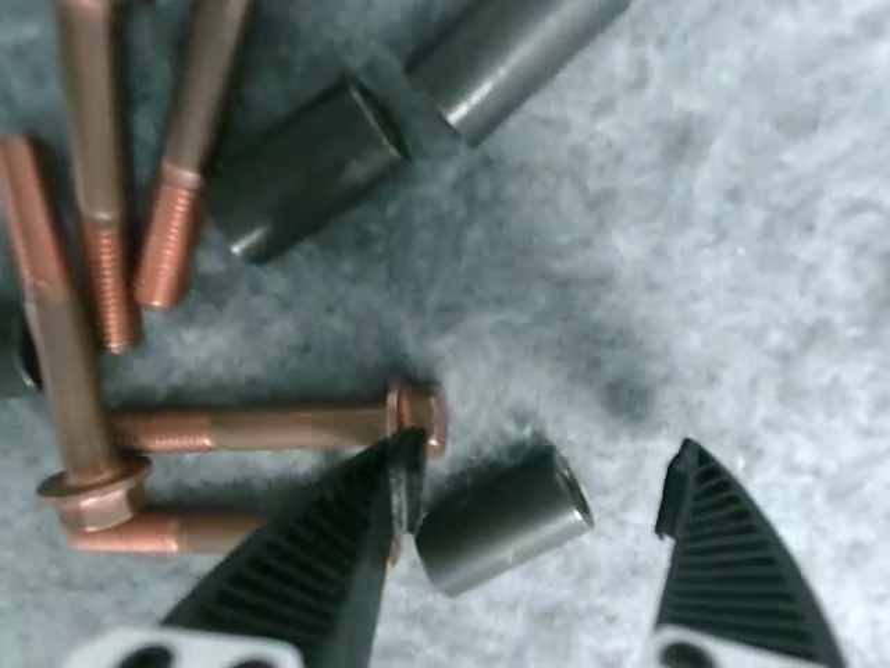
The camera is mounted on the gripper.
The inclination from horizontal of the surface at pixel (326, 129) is 19°.
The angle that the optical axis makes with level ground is 68°.
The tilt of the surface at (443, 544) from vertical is 52°.
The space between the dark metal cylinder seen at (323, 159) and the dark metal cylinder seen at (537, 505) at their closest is 6.0 centimetres.
